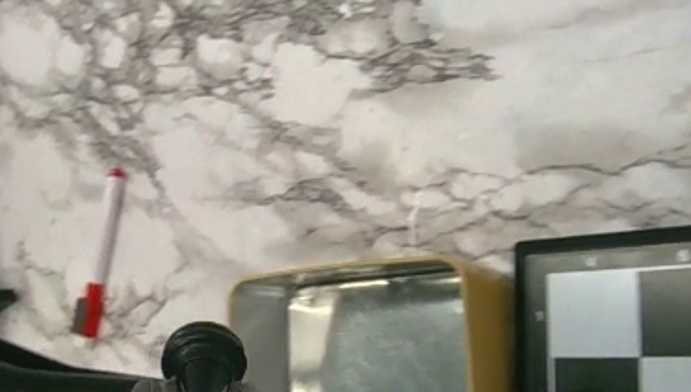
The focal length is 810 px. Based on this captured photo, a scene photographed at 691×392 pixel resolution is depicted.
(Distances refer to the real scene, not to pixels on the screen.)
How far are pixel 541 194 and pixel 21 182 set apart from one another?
0.362 m

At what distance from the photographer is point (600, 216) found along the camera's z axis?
1.112 ft

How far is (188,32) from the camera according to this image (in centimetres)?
48.1

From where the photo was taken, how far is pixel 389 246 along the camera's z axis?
1.268ft

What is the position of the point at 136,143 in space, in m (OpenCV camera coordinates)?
(-0.129, -0.032, 0.489)

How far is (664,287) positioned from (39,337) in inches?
14.95

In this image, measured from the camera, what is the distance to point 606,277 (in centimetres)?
31.7

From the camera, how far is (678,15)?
0.339 m

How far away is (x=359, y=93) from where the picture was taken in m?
0.410

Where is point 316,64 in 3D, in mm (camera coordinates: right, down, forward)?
(-17, -67, 427)

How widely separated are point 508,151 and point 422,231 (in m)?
0.051

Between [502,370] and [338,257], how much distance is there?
108 millimetres

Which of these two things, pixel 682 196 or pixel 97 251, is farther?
pixel 97 251

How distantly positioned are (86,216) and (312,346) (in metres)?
0.195

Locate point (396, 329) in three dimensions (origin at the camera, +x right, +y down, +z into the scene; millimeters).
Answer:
(22, 62, 372)

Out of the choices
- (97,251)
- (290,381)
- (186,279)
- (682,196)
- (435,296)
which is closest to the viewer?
(682,196)

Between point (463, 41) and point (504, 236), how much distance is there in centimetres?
9.3

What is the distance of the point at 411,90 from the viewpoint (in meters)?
0.395

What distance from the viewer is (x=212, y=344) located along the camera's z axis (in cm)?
15.9

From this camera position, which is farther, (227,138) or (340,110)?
(227,138)

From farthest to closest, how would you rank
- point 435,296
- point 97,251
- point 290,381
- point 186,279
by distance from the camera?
point 97,251 > point 186,279 > point 290,381 > point 435,296

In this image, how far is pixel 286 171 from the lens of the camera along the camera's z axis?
1.393ft

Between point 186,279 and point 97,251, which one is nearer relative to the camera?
point 186,279
